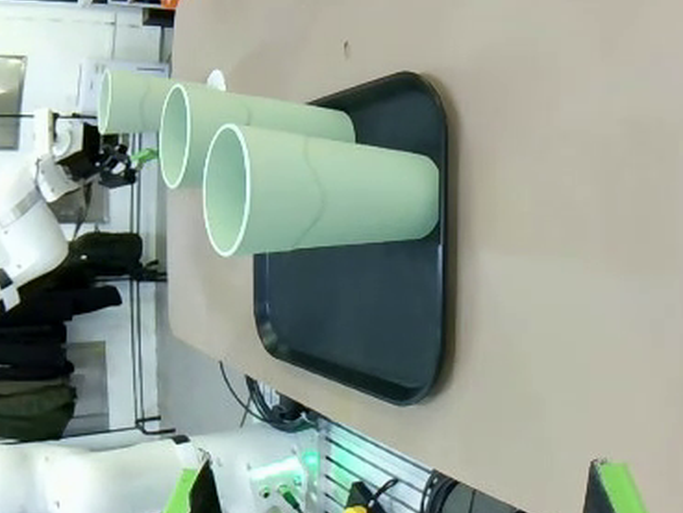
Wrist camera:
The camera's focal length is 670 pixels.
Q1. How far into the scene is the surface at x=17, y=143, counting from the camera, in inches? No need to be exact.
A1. 149 inches

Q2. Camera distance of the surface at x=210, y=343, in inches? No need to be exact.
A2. 37 inches

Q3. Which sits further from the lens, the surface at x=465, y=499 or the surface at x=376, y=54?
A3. The surface at x=465, y=499

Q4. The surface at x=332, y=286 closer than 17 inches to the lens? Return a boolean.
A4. False

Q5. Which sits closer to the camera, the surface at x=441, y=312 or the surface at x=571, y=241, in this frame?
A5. The surface at x=571, y=241

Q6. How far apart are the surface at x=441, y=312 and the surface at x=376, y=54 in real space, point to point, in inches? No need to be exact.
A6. 9 inches

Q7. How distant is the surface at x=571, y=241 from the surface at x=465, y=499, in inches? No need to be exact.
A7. 16 inches

